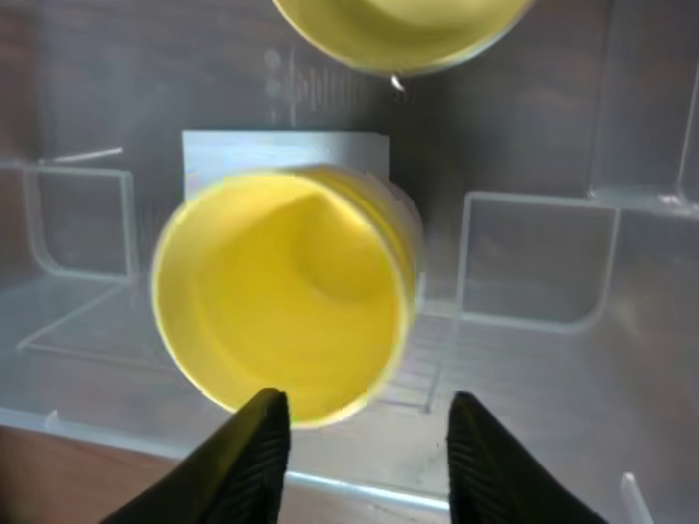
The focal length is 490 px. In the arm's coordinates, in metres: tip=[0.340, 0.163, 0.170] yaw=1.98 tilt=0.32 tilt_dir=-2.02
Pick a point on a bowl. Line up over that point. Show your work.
Bowl: at (397, 21)
Going straight down, the gripper lands at: (433, 255)
Offset right in the picture: about -0.020 m
Offset up in the picture: about 0.115 m
Picture right, in the arm's axes = (cos(yaw), sin(yaw)) = (cos(1.98), sin(1.98)) = (-0.398, 0.917)
Picture up, in the arm's axes = (-sin(yaw), cos(yaw)) = (-0.917, -0.398)
Move = offset right * picture right + offset up * picture up = -0.020 * (-0.398, 0.917) + 0.115 * (-0.917, -0.398) = (-0.097, -0.064) m
New position = tip + move = (0.340, 0.163) + (-0.097, -0.064) = (0.243, 0.099) m
Distance to move = sqrt((-0.097)^2 + (-0.064)^2) = 0.116 m
Already lined up (within 0.02 m)? 0.116 >= 0.02, so no
